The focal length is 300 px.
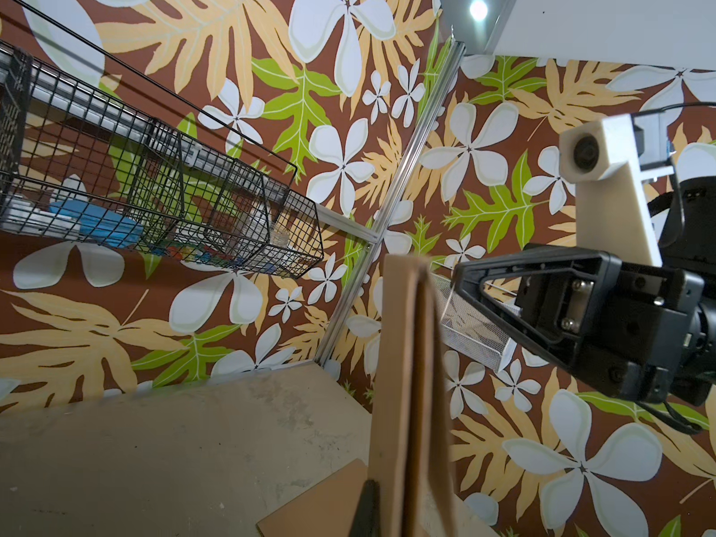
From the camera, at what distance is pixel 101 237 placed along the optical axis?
0.302m

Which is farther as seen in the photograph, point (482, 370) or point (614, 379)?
point (482, 370)

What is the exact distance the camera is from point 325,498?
1.566 feet

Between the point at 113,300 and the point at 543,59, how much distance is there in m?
0.956

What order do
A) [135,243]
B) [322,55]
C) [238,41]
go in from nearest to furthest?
[135,243]
[238,41]
[322,55]

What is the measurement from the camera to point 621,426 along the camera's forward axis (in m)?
0.513

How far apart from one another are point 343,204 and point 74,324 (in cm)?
49.6

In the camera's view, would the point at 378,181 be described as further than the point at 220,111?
Yes

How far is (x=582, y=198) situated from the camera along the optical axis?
18.8 cm

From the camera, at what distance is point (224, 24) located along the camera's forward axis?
1.350 ft

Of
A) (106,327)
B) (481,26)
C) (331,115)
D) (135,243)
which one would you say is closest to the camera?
(135,243)

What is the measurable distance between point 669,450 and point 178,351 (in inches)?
34.50

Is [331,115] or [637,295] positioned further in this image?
[331,115]

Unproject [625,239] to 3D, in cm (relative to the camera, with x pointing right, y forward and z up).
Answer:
(16.1, 16.7, 1.7)

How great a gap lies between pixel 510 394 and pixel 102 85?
803mm

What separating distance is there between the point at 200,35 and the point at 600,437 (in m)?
0.883

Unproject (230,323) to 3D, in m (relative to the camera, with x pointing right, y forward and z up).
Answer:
(-0.254, 0.634, -0.103)

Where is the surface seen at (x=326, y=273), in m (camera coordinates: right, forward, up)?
(-0.078, 0.787, -0.012)

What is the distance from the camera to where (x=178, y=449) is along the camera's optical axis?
0.453 meters

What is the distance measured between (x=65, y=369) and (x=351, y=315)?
584mm

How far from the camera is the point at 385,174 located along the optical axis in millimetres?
801

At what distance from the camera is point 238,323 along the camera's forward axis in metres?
0.648

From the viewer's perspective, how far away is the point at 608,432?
0.522m
